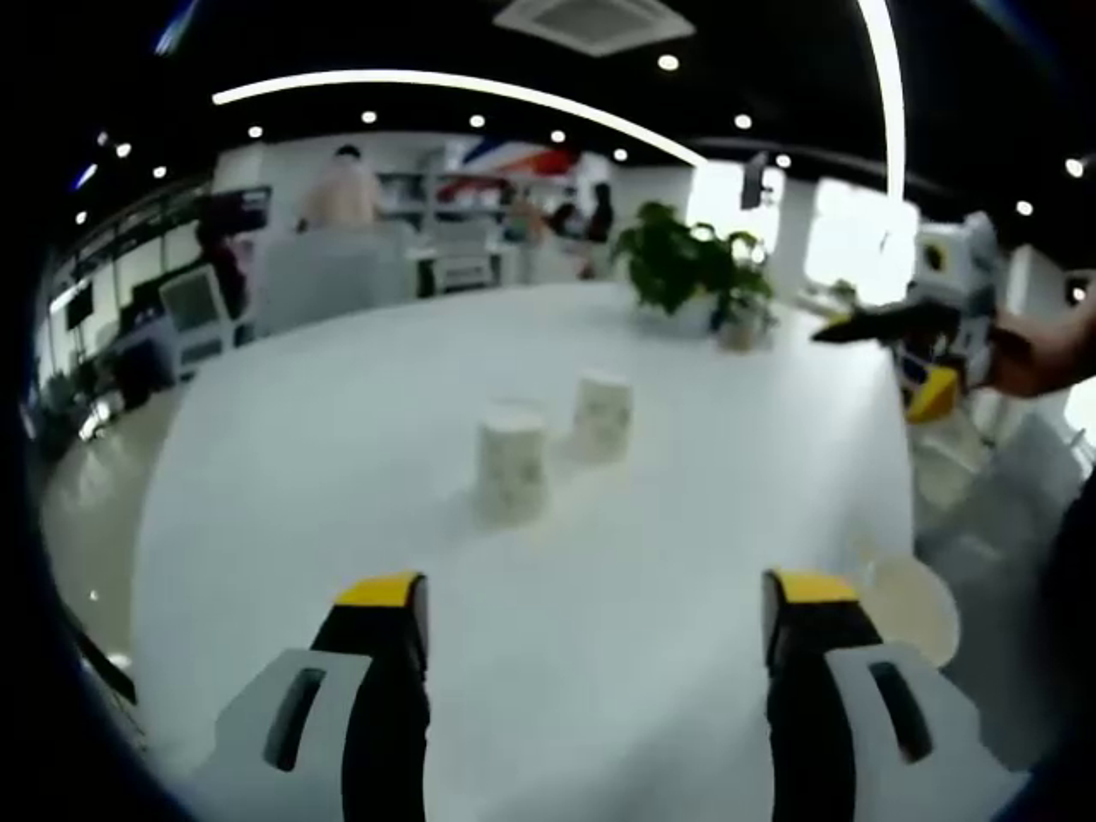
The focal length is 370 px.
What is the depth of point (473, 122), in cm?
371.0
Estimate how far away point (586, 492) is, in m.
0.328
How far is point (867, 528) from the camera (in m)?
0.295
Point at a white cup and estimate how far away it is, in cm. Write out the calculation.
Pixel: (511, 483)
Edges: (478, 464), (543, 464)
Apparent size = 543 - 478 = 65 px
Actual size ≈ 5.0 cm
Depth = focal length · actual size / apparent size = 370 · 5.0 / 65 = 28.5 cm
